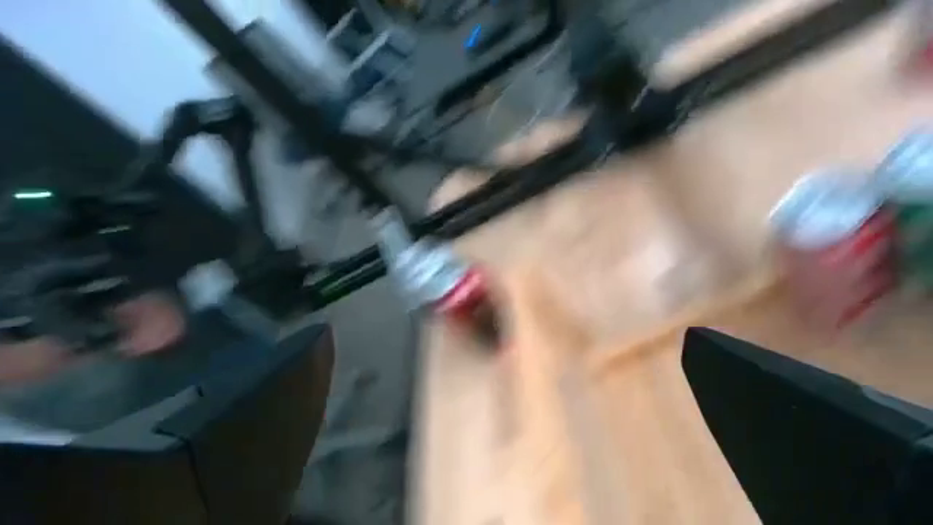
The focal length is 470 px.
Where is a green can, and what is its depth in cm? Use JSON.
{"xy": [906, 169], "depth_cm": 29.2}
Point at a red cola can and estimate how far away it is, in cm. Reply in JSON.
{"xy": [831, 216], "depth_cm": 29.9}
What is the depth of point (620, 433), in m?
0.420
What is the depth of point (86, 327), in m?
0.527
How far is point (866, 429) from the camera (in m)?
0.063
